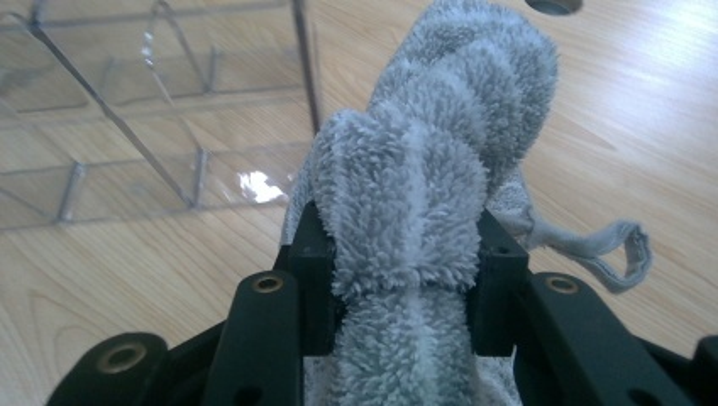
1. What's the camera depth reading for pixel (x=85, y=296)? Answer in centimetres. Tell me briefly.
It's about 19.4 cm away.
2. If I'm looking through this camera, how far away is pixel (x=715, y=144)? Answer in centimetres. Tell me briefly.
It's about 23.7 cm away.
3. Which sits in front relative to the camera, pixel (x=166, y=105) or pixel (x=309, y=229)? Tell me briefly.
Pixel (x=309, y=229) is the nearer one.
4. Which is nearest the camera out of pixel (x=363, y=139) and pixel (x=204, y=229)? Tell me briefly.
Pixel (x=363, y=139) is nearer.
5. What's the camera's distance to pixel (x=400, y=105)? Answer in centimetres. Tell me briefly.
8.9 cm.
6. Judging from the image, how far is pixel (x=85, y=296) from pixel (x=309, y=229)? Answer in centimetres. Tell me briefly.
roughly 17.7 cm
